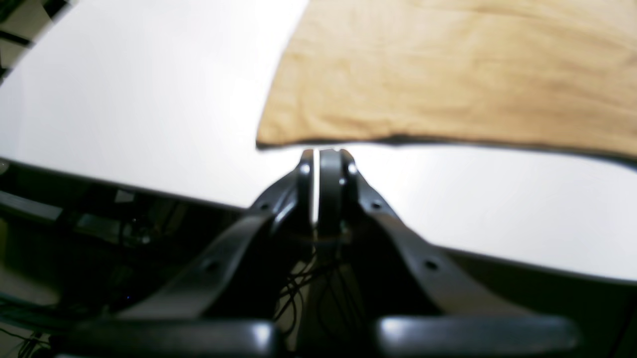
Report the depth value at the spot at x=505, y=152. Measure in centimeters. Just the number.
20.0
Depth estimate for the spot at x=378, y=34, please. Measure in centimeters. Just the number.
27.3
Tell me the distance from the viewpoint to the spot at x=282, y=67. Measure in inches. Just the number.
9.9
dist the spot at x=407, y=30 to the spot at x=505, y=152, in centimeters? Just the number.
16.1
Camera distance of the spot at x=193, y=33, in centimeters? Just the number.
29.4
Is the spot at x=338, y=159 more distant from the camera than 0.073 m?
Yes
